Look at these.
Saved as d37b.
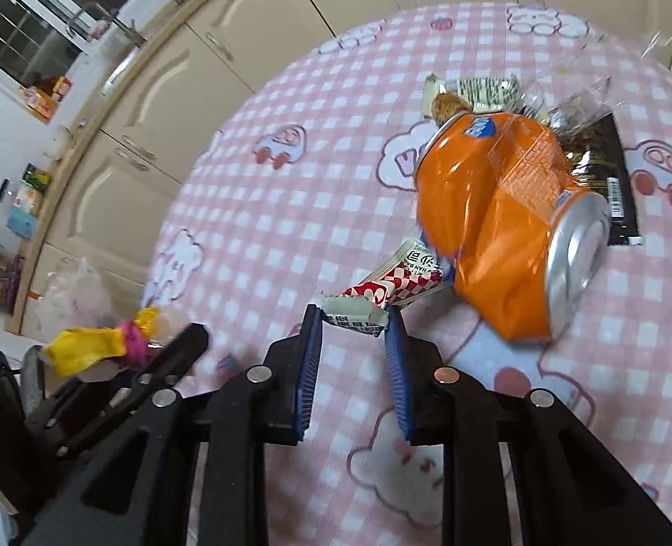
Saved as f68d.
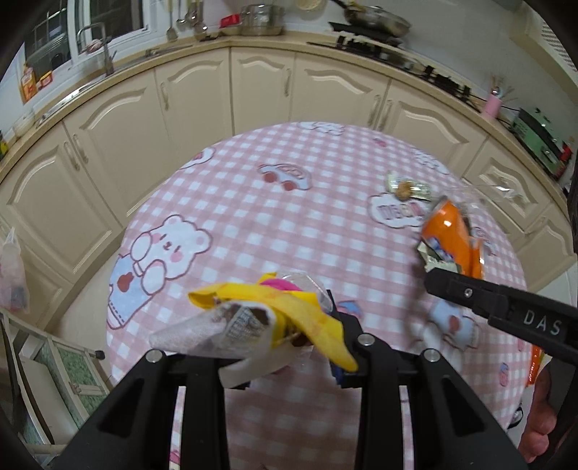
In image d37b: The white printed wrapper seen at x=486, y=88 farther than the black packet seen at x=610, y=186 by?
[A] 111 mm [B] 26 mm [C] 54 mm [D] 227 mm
C
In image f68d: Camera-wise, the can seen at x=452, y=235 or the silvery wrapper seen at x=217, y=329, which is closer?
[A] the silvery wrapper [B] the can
A
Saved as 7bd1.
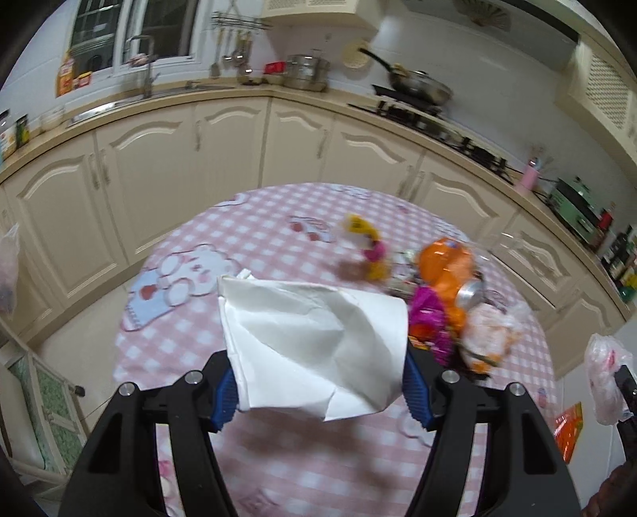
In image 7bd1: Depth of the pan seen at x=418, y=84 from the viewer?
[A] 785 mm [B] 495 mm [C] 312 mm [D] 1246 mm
A
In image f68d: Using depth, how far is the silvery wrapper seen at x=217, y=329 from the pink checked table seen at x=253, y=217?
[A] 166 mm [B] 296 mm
A
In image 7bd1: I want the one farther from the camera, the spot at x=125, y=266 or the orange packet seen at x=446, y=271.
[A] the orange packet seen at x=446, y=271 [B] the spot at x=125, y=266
B
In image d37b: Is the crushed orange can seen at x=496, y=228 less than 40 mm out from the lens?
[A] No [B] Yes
A
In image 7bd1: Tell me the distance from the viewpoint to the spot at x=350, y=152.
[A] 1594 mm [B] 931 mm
B
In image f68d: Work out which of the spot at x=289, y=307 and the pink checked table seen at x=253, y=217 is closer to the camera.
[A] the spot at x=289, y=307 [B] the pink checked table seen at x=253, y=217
A
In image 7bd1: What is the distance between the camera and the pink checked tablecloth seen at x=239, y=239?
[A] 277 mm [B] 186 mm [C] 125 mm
A
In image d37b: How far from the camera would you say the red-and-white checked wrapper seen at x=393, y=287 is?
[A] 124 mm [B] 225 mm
A
